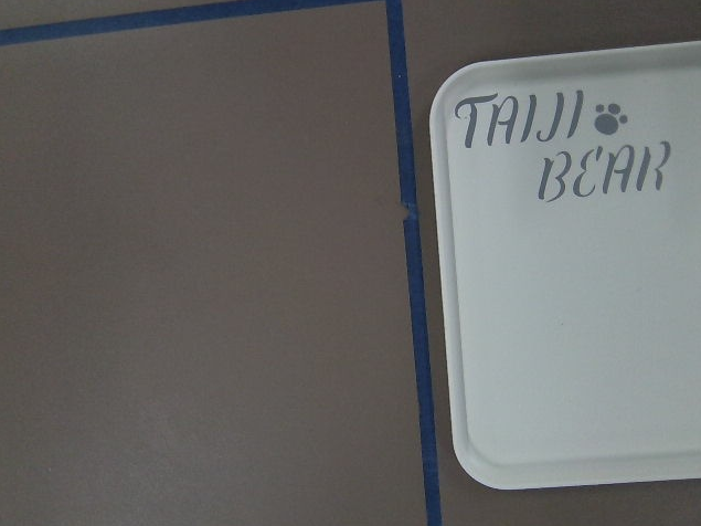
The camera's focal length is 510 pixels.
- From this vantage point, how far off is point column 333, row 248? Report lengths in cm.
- The camera's distance to point column 333, row 248 comes out to 33.2 cm.
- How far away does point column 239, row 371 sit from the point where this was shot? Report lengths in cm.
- As far as I can tell, point column 239, row 371 is 34.3 cm from the camera.
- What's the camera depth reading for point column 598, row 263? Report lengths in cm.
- From where the picture was taken, point column 598, row 263 is about 32.0 cm away.
